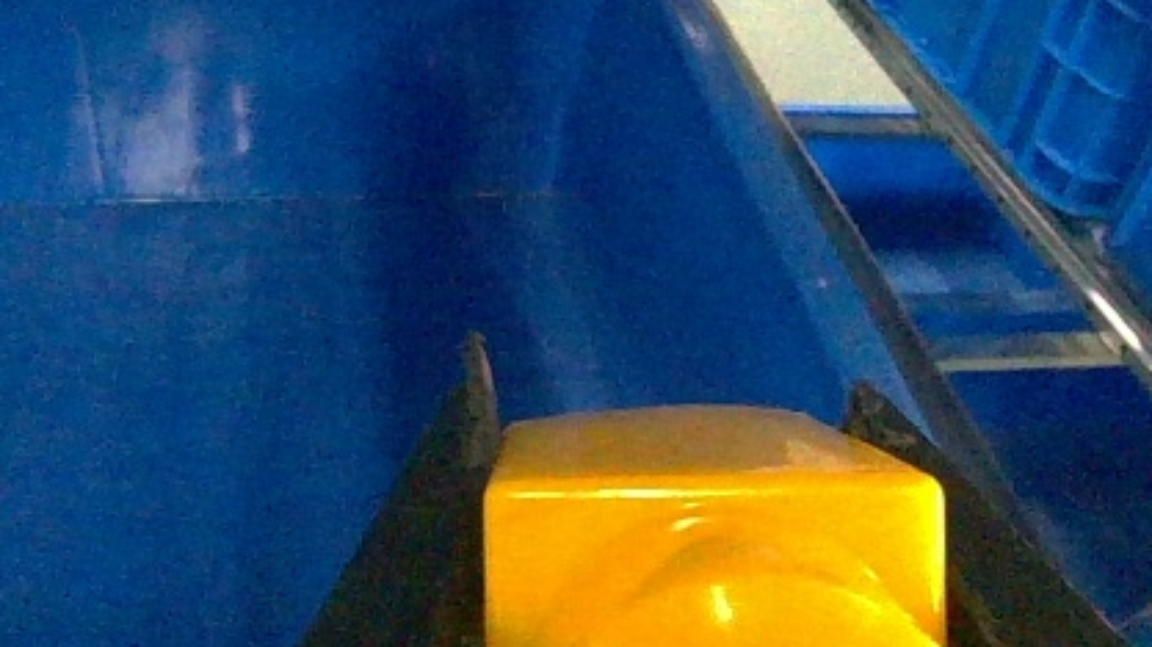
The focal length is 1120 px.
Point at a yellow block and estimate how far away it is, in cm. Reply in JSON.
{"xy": [719, 626], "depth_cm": 6.4}
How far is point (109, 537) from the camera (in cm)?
42.0
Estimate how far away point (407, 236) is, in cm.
56.4
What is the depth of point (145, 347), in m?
0.491
